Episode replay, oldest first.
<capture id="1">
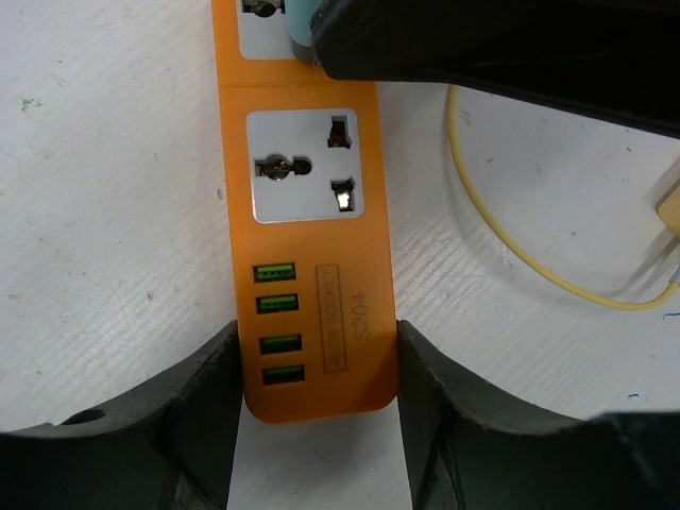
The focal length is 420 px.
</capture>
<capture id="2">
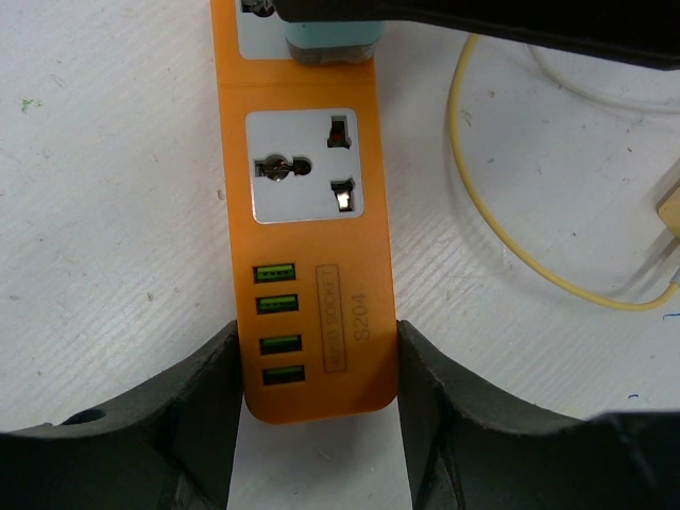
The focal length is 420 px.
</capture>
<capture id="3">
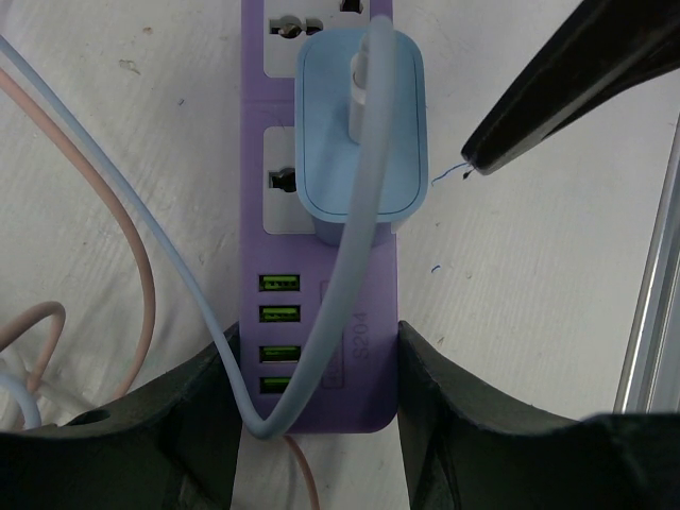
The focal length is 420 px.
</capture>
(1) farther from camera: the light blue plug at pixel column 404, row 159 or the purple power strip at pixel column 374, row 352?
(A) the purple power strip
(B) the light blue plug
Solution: A
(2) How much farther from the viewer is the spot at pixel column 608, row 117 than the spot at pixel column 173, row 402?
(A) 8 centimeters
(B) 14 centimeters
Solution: B
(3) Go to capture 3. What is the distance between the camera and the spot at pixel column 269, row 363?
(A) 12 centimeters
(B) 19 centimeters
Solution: A
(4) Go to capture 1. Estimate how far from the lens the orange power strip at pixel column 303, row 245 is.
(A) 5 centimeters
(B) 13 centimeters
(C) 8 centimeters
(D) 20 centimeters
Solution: B
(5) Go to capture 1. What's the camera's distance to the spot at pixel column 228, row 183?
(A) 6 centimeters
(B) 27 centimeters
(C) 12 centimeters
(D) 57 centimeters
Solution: C
